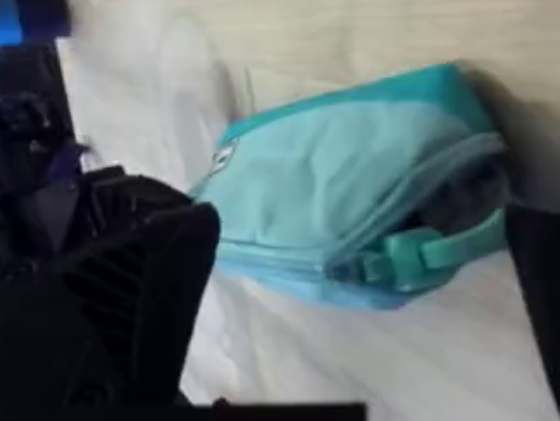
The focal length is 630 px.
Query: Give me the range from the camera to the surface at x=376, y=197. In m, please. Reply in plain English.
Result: From where the picture was taken, the surface at x=376, y=197 is about 0.210 metres away.
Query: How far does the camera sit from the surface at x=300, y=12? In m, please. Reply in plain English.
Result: In this image, the depth of the surface at x=300, y=12 is roughly 0.337 metres.
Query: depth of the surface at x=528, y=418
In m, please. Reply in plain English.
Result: As far as I can tell, the surface at x=528, y=418 is 0.265 metres from the camera.
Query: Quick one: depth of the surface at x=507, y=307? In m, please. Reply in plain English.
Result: Looking through the camera, the surface at x=507, y=307 is about 0.257 metres away.
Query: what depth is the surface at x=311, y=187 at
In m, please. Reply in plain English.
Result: In this image, the depth of the surface at x=311, y=187 is roughly 0.239 metres.
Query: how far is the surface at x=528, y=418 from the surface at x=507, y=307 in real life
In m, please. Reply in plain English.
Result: Between the surface at x=507, y=307 and the surface at x=528, y=418, the distance is 0.050 metres.
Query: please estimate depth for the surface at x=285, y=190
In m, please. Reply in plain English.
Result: The surface at x=285, y=190 is at a depth of 0.251 metres.
